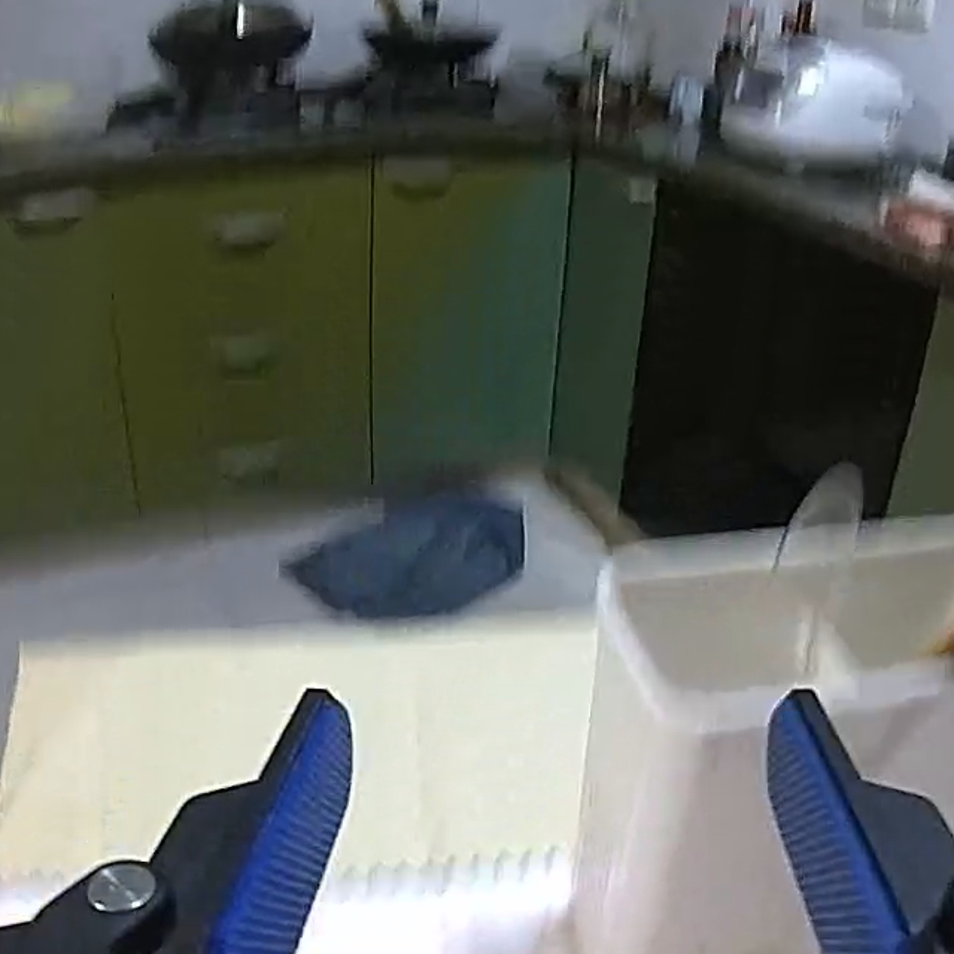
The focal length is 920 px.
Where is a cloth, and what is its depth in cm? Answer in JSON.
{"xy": [436, 552], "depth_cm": 180.8}
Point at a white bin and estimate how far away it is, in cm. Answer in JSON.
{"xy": [684, 896], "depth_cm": 24.2}
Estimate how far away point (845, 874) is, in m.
0.086
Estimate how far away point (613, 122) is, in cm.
177.3
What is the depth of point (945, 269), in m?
0.996
